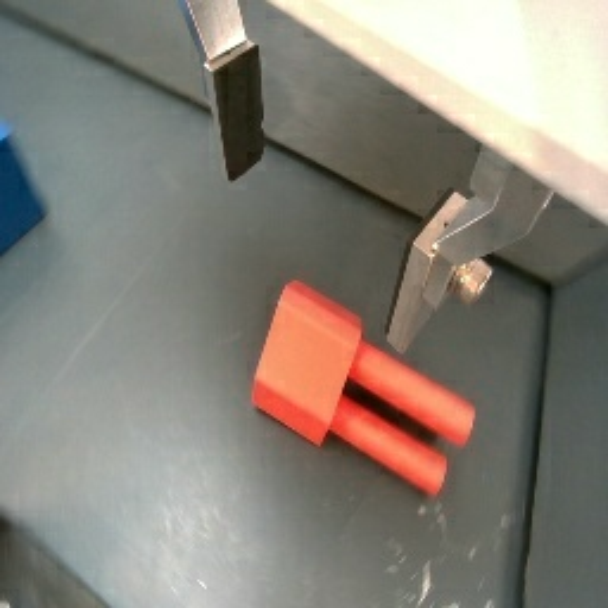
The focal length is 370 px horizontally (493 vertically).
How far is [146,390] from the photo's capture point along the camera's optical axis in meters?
0.21

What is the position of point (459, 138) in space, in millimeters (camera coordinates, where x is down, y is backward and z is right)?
(-87, -260, 115)

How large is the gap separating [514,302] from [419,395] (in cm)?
12.8

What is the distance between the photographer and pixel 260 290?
0.799 feet

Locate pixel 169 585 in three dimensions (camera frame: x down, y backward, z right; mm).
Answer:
(95, -165, -57)

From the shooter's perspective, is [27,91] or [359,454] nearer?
[359,454]

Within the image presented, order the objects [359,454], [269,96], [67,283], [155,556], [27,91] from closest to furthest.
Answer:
1. [155,556]
2. [359,454]
3. [67,283]
4. [269,96]
5. [27,91]

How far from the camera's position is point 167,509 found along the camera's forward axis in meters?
0.18

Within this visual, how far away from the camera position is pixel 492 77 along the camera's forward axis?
0.07 m

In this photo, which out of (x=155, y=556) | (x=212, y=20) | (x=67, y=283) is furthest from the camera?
(x=67, y=283)

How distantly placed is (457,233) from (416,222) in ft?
0.64

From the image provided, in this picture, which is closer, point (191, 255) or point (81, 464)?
point (81, 464)

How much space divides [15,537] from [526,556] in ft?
0.79

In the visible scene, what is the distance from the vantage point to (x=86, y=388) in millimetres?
204

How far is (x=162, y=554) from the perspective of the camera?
0.17m

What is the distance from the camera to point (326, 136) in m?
0.29

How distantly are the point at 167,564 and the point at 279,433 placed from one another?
70 millimetres

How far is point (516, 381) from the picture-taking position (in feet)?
0.74

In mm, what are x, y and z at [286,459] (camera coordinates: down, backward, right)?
(62, -195, -6)

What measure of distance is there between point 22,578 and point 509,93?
8.39 inches

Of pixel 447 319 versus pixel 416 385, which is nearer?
pixel 416 385

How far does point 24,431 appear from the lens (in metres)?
0.19

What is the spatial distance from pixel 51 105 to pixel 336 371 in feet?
1.02
